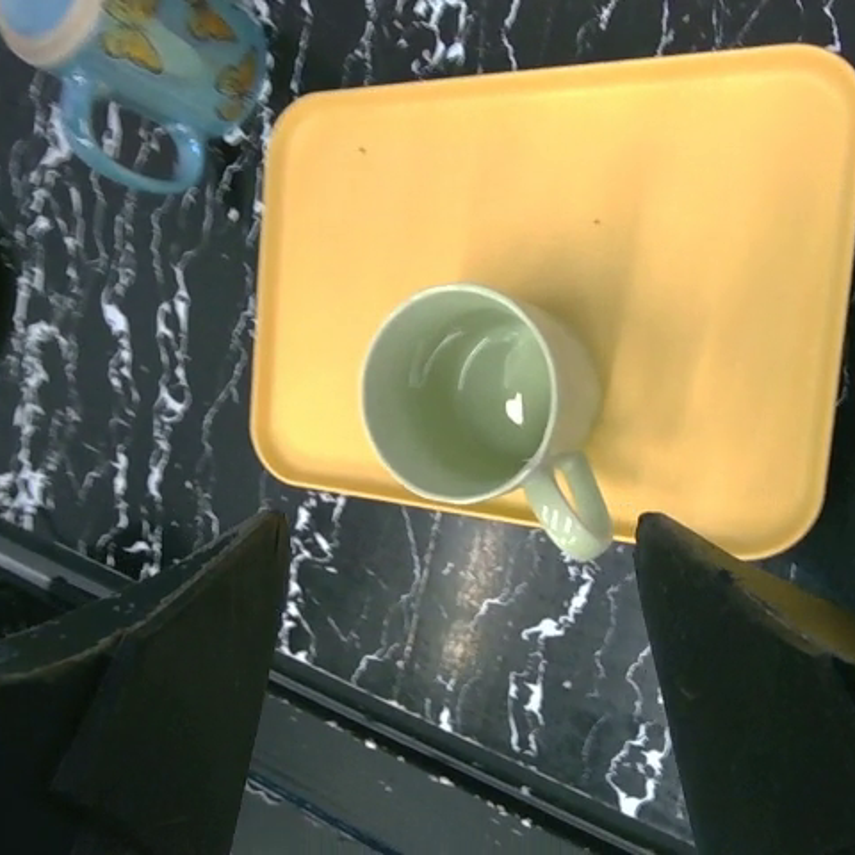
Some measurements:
For the tray seen at column 668, row 203 to get to the mug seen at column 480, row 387, it must be dragged across the image to the left.
Along the image's vertical axis, the tray seen at column 668, row 203 is displaced from the mug in this direction: up.
